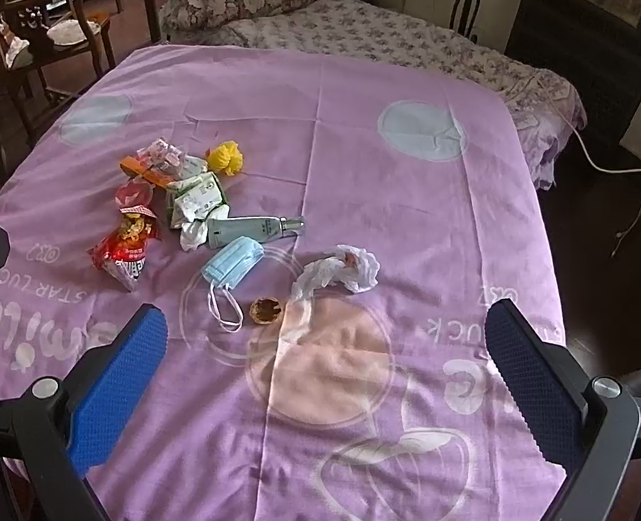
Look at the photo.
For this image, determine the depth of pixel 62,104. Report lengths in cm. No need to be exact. Around 136 cm.
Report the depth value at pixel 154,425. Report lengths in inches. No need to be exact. Around 14 in.
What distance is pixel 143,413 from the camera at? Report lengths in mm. Around 358 mm.
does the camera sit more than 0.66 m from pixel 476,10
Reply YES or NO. YES.
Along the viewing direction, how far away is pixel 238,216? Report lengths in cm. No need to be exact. Around 50 cm.
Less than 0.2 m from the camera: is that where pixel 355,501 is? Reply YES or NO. NO.
